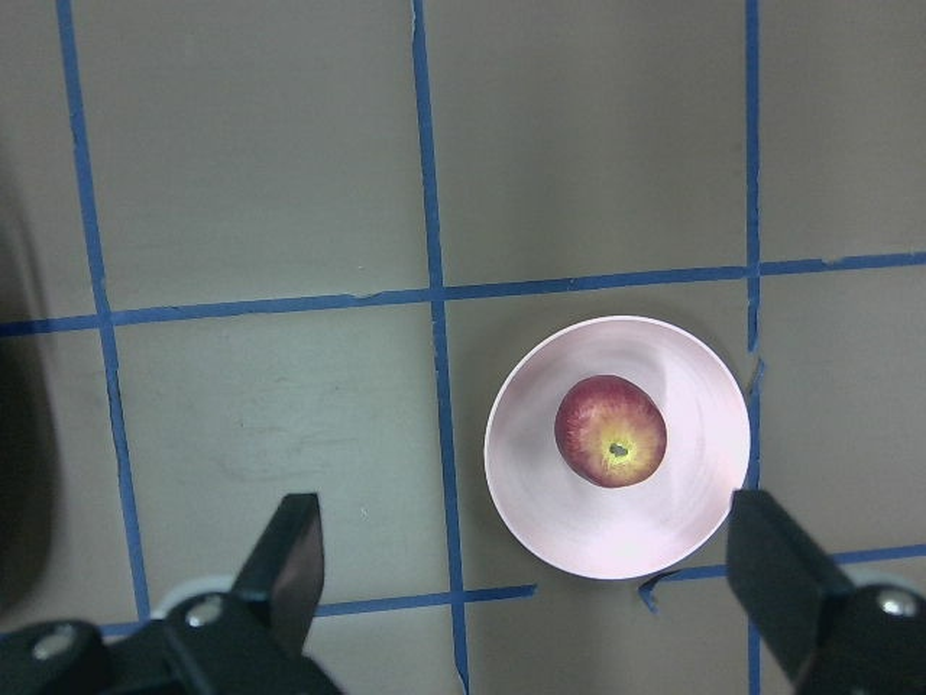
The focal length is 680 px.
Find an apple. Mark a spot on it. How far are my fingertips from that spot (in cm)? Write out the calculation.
Where the fingertips would meet: pixel (523, 509), depth ~ 15.9 cm
Apple: pixel (609, 427), depth ~ 43.9 cm
Forward = object depth - fingertip depth = 43.9 - 15.9 = 28.0 cm
Right of the fingertips ~ 7.6 cm
Down from the fingertips ~ 1.5 cm
Distance = sqrt(forward**2 + right**2 + down**2) = sqrt(28.0**2 + 7.6**2 + 1.5**2) = 29.1 cm
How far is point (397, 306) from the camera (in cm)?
49.3
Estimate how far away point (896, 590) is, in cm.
10.0
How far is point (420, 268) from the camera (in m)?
0.490
